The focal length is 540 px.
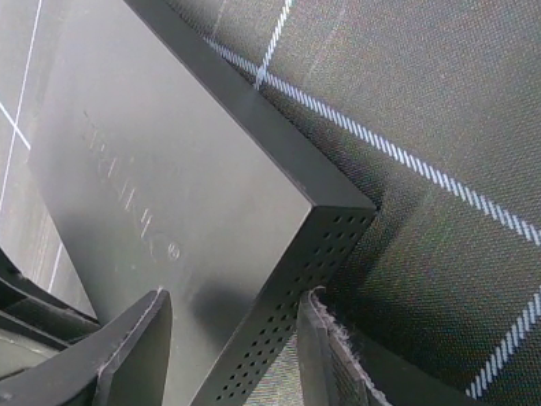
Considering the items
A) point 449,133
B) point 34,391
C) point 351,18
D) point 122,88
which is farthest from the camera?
point 122,88

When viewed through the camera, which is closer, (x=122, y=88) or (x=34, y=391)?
(x=34, y=391)

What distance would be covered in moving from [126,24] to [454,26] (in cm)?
11.1

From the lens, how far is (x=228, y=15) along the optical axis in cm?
18.4

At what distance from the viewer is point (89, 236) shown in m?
0.200

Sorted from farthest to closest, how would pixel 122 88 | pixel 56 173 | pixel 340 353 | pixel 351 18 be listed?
pixel 56 173 > pixel 122 88 > pixel 351 18 > pixel 340 353

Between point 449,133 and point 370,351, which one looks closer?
point 370,351

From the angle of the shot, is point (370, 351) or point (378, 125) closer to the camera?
point (370, 351)

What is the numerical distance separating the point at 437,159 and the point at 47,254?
24.1 centimetres

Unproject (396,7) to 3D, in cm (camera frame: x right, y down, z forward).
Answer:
(3.1, -4.8, 13.6)

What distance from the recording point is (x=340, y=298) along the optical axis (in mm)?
144

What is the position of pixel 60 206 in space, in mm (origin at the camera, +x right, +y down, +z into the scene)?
(-88, 1, 222)

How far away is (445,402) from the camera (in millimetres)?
74

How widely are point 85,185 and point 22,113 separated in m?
0.160

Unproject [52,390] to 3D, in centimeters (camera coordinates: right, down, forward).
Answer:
(-3.1, 2.7, 7.4)

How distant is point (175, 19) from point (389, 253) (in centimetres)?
12.0

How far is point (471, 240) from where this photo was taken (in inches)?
4.69

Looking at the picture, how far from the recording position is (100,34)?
0.656ft

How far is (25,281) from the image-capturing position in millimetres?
219

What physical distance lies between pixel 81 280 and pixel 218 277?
0.087m

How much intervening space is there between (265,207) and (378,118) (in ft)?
0.121

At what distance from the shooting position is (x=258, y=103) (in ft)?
0.527

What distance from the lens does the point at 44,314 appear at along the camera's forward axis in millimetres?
203
